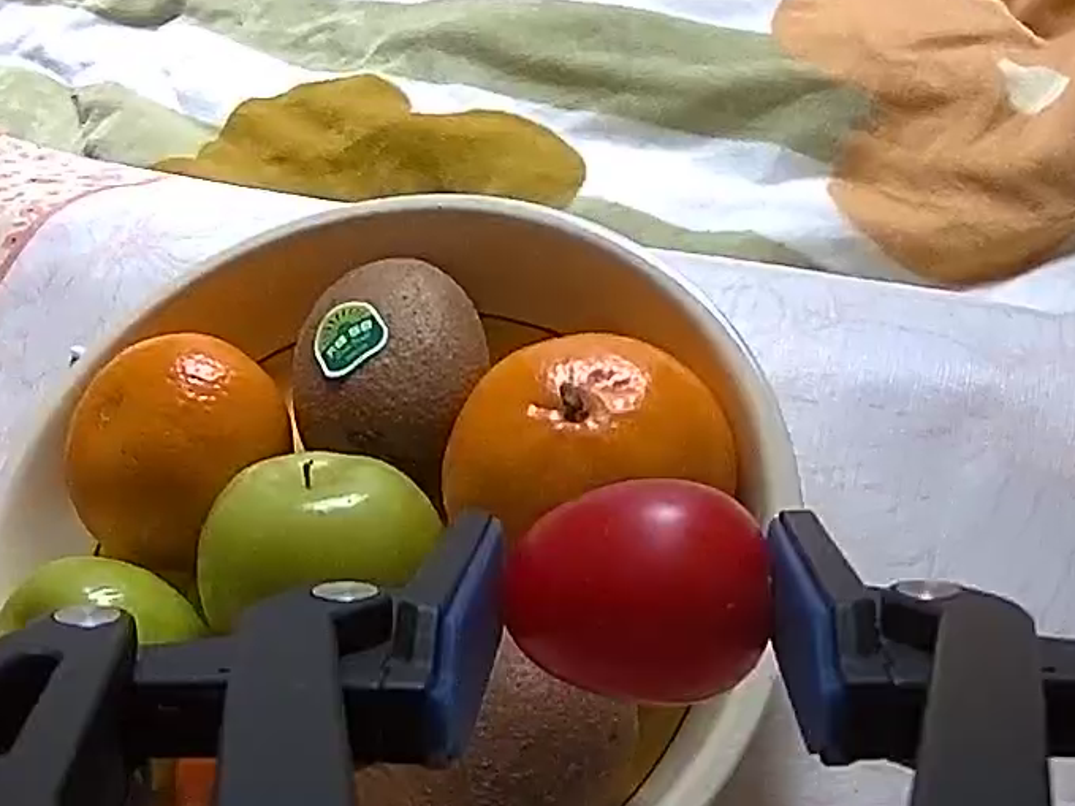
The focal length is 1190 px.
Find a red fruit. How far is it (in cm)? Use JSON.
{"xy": [641, 589], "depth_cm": 12.7}
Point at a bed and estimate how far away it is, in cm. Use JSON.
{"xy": [1031, 105], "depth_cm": 57.6}
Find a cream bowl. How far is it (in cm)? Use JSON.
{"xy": [776, 460], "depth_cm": 24.1}
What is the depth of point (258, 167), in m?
0.68
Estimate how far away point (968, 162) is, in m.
0.56
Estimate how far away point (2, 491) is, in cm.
26.9
